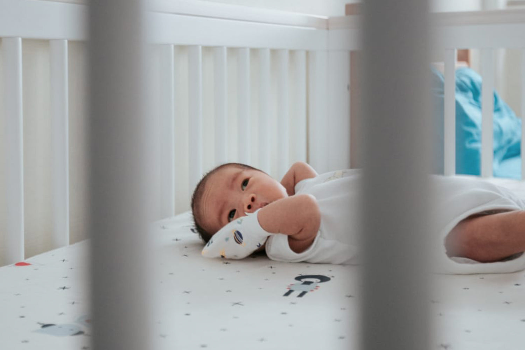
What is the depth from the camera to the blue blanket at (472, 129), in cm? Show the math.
Edges: (470, 68), (470, 175)
Physical span across the line of sight ≈ 24.0 cm
Apparent span = 175 − 68 = 107 px
Focal length ≈ 1140 px
Distance = focal length × physical span / apparent span = 1140 × 24.0 / 107 = 255.7 cm
